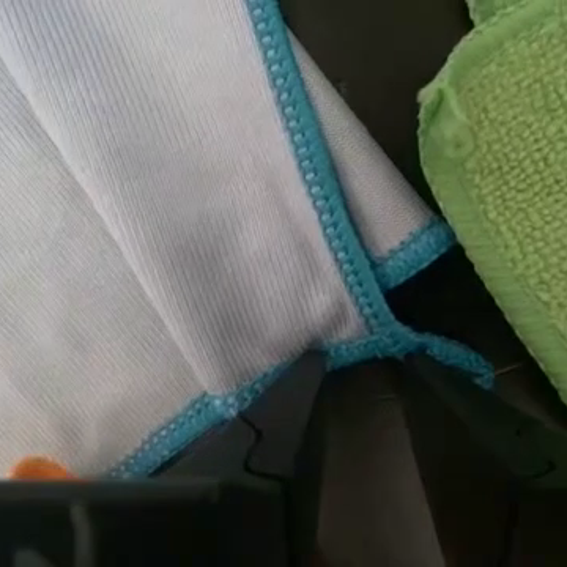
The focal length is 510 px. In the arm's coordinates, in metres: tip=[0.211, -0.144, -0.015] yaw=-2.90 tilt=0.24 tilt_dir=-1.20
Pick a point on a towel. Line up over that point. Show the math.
Towel: pixel (92, 197)
Going straight down, the gripper lands at: (369, 377)
Error right in the image ≈ -0.056 m
Error up in the image ≈ 0.037 m
Image right, in the arm's axes = (cos(yaw), sin(yaw)) = (cos(-2.90), sin(-2.90)) = (-0.971, -0.239)
Image up, in the arm's axes = (-sin(yaw), cos(yaw)) = (0.239, -0.971)
Move = error right × image right + error up × image up = -0.056 × (-0.971, -0.239) + 0.037 × (0.239, -0.971) = (0.063, -0.023) m
Goal = tip + move = (0.211, -0.144) + (0.063, -0.023) = (0.274, -0.167) m
Length of the move = √(0.063² + (-0.023)²) = 0.067 m
Lined up before the move (within 0.02 m)? 0.067 ≥ 0.02, so no
